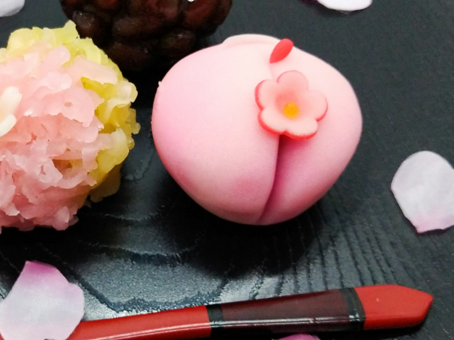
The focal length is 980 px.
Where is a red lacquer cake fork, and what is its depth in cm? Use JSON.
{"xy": [119, 332], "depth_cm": 20.4}
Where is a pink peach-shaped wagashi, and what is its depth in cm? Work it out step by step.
Position in the image: (254, 127)
Opposite edges: (153, 118), (358, 136)
Size in pixels = √((358 - 153)² + (136 - 118)²) = 206 px
Actual size ≈ 4.3 cm
Depth = focal length · actual size / size in pixels = 980 · 4.3 / 206 = 20.5 cm
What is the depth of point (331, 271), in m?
0.217
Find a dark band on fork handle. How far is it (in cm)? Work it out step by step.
Position in the image: (290, 313)
Opposite edges: (209, 319), (363, 309)
Size in pixels = √((363 - 209)² + (319 - 309)²) = 154 px
Actual size ≈ 3.2 cm
Depth = focal length · actual size / size in pixels = 980 · 3.2 / 154 = 20.4 cm
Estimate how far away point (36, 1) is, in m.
0.264
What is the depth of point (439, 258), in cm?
21.8
